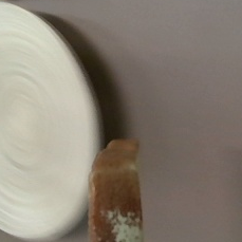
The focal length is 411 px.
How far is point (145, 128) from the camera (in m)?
0.45
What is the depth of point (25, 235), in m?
0.53
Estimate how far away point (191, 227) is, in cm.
44.1
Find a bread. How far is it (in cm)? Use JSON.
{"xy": [115, 227], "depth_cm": 14.0}
